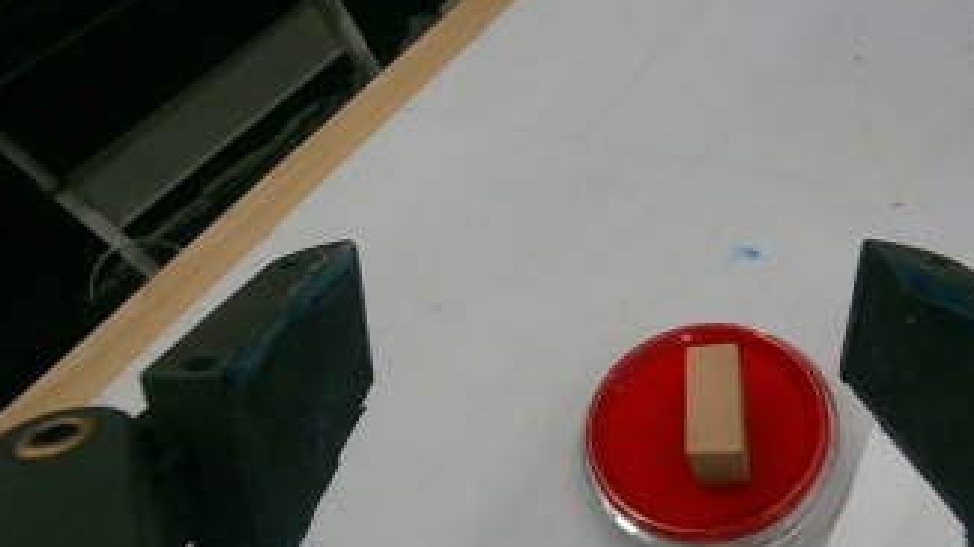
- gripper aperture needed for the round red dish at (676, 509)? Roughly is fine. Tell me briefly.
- About 7 cm across.
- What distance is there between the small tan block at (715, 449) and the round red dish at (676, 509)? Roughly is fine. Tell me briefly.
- Approximately 3 cm.
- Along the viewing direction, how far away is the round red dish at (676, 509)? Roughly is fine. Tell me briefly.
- Maybe 19 cm.
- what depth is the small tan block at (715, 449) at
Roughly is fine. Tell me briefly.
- Looks like 17 cm.
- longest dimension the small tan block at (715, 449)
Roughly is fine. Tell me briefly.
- I'd say 4 cm.
